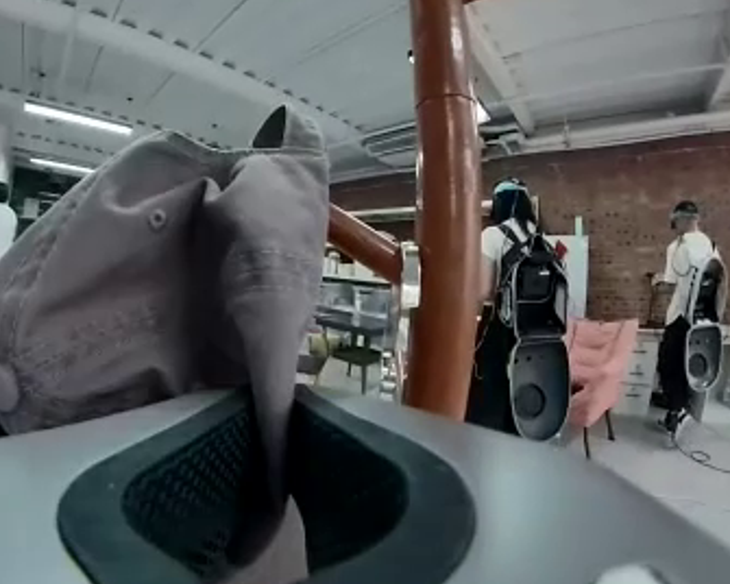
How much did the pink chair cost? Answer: The photo doesn't show what the pink chair cost, so I can't tell.
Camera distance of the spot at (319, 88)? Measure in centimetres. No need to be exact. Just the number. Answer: 284
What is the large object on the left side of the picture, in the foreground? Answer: It is a greyish fabric cap.
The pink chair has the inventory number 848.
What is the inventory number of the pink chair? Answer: Number 848
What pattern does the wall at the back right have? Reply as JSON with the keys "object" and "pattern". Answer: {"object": "wall", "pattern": "brick"}
